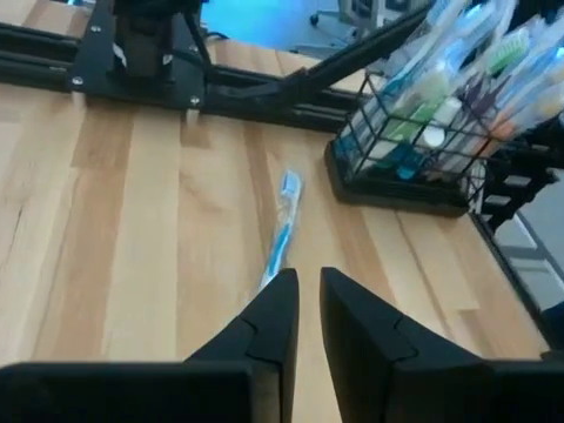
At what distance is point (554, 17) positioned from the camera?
348mm

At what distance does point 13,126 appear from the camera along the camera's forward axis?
0.319 meters

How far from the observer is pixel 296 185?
0.369 metres

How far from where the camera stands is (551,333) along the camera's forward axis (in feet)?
1.142

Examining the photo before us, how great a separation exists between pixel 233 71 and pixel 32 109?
0.214 m

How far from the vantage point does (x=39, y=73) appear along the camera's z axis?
35.1 cm

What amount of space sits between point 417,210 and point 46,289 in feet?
1.127

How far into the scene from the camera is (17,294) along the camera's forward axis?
0.230 m

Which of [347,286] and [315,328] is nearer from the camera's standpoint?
[347,286]

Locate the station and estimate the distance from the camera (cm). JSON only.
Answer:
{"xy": [415, 129], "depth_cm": 33.7}

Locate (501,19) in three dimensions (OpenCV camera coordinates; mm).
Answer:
(182, -160, 317)

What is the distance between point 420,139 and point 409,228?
9.3 centimetres

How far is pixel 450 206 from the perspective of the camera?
0.412m

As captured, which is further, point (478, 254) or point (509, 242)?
point (509, 242)

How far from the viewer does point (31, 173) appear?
11.51 inches

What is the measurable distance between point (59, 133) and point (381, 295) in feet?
1.020

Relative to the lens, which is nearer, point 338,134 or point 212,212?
point 212,212

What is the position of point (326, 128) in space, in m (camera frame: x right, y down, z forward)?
(0.052, -0.098, 0.452)
